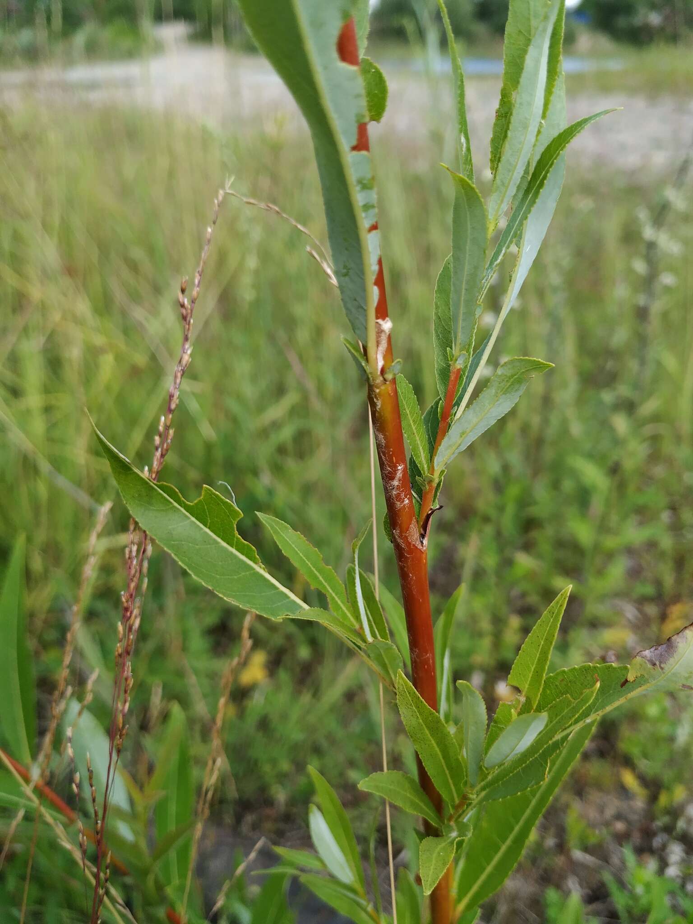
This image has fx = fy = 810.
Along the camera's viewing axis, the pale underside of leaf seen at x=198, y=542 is 19.4cm out.
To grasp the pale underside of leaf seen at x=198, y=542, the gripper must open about 1.9cm.
